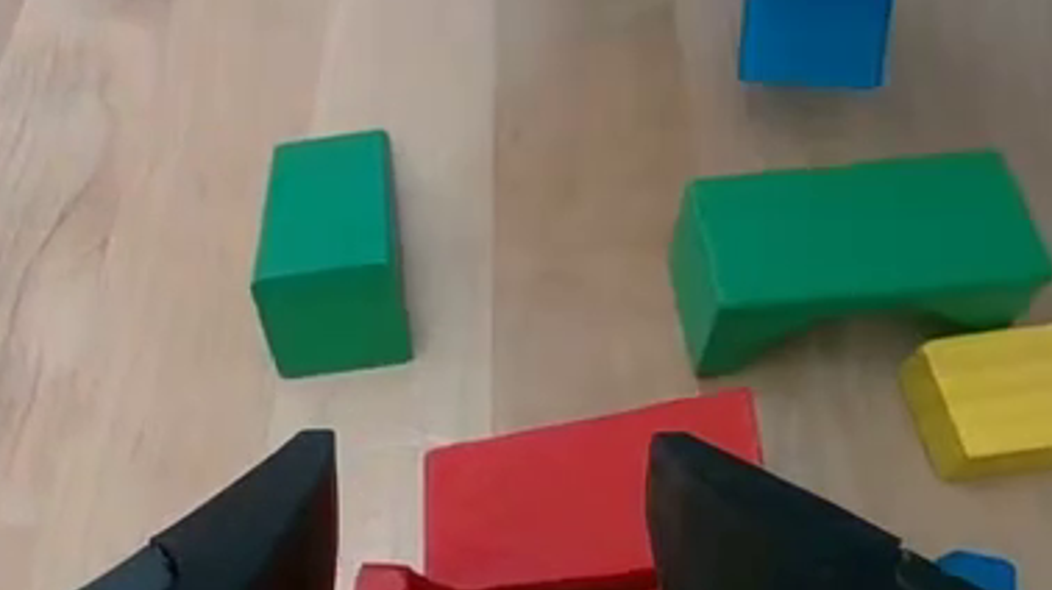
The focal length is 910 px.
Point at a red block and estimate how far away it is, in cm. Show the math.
Position in the image: (532, 491)
Endpoints: (577, 423), (609, 584)
Size in pixels = √((609 − 577)² + (584 − 423)²) = 164 px
Actual size ≈ 3.0 cm
Depth = focal length × actual size ÷ size in pixels = 910 × 3.0 ÷ 164 = 16.6 cm
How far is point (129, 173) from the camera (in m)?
0.230
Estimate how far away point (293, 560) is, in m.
0.079
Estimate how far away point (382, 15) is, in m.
0.247
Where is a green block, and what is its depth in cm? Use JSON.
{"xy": [891, 235], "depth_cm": 16.6}
